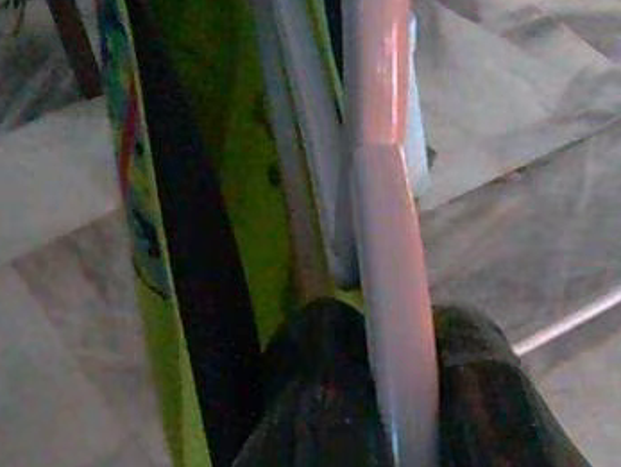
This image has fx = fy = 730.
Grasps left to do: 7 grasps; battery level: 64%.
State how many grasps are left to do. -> There are 7 grasps left to do.
need distance the spot at pixel (76,238) to the point at (378,208)
No need to be exact. -> around 107 centimetres
Check whether the distance from the camera to the point at (378,208) is below 4 centimetres. -> no
What's the 3D distance the spot at pixel (324,15) to the spot at pixel (305,203)? No need to be exact. -> around 3 centimetres
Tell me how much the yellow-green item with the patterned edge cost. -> Can't tell from the photo.
Guess how far the spot at pixel (76,238) is from the lens. No need to be exact. -> around 108 centimetres
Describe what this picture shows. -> A blurry close-up shows a long, shiny pinkish-white piece between two dark rounded shapes, with yellow-green, black and pale bluish-grey surfaces behind it and a greyish, creased-looking surface around them.
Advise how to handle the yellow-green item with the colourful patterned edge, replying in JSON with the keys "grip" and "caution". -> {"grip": "hold it gently by its edge", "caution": "move slowly and avoid bending or scraping it"}
